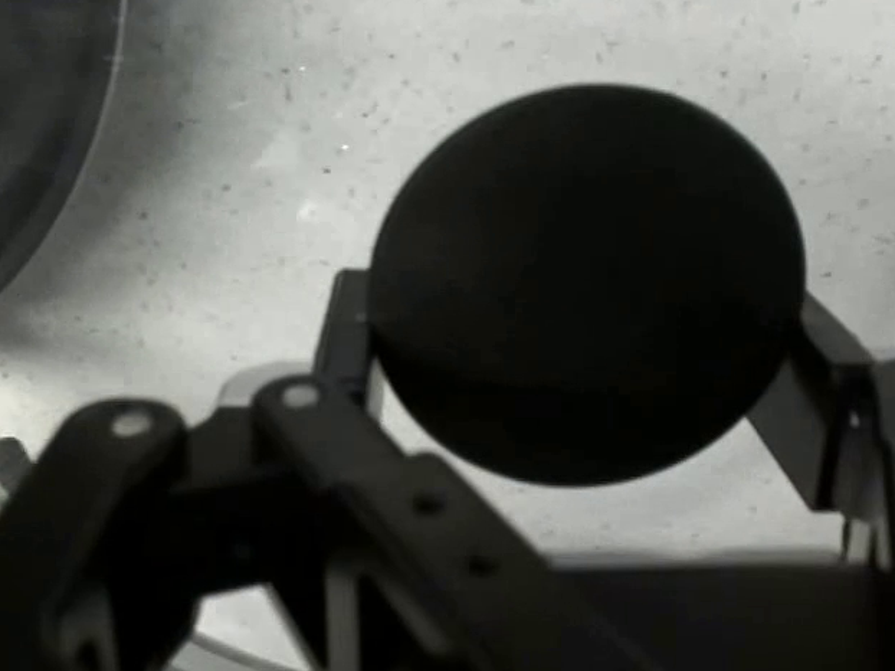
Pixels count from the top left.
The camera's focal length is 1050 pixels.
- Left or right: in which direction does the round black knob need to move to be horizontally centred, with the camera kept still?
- Left
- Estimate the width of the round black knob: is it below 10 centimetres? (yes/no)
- Yes
